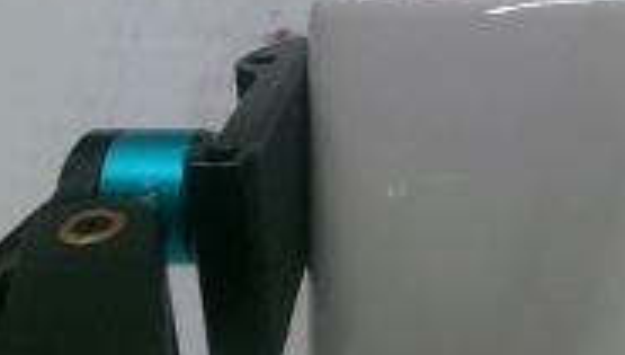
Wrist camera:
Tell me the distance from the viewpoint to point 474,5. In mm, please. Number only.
85
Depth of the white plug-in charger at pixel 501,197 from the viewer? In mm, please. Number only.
86
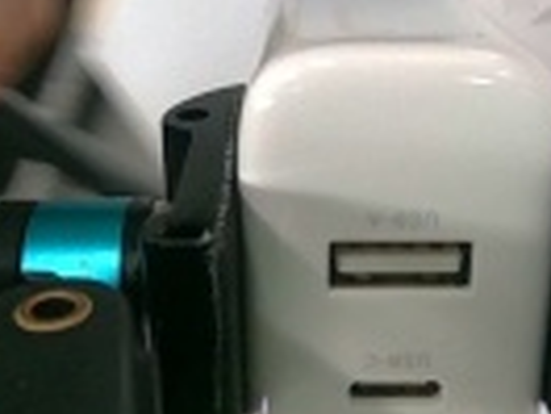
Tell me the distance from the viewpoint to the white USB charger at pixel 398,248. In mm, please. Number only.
92
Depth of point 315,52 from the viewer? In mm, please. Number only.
87
